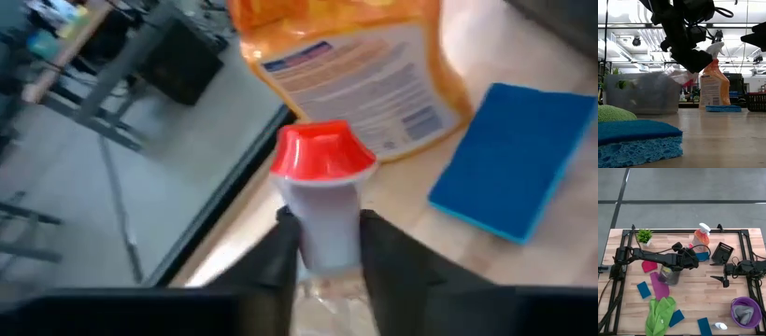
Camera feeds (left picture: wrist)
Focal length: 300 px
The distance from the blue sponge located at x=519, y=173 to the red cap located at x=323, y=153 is 16.7 cm.
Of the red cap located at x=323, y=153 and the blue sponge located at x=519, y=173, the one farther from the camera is the blue sponge.
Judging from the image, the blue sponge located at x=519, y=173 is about 10.3 cm long.
